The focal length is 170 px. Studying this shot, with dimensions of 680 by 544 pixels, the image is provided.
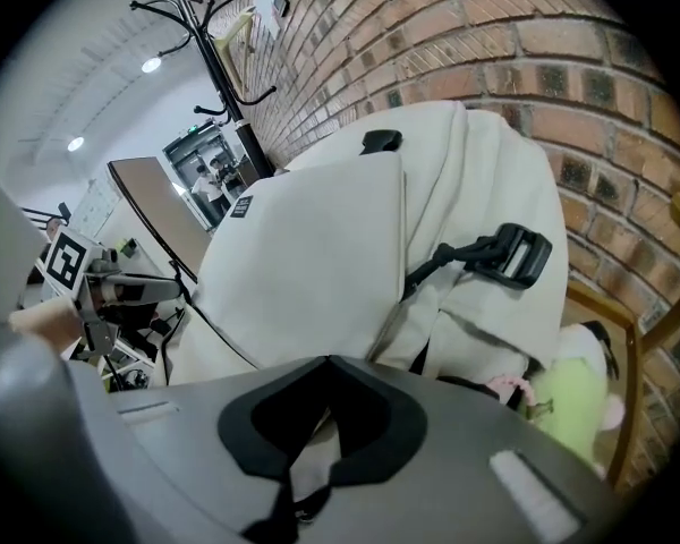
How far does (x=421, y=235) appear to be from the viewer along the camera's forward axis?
0.264 ft

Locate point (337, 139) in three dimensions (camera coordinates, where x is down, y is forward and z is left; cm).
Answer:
(-15.6, 17.2, 0.2)

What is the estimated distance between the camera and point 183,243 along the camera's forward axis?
5.026 ft

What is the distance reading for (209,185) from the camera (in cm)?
288.1

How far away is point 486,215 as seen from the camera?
0.077 m

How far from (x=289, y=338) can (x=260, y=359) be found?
0.127 ft

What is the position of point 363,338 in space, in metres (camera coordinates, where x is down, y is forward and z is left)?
(0.039, 0.097, -0.014)

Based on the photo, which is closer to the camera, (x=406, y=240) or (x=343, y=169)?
(x=406, y=240)

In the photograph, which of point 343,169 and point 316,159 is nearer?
point 343,169

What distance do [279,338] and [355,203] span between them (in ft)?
0.366

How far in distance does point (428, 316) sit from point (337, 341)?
56 millimetres

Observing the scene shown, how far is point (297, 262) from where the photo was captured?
11.9 cm

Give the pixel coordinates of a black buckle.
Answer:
(519, 255)

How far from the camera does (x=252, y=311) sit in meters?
0.131

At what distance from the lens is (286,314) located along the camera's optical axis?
11.8 cm

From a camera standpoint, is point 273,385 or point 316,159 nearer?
point 273,385

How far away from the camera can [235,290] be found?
0.467ft

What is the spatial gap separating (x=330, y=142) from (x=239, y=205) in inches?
5.40
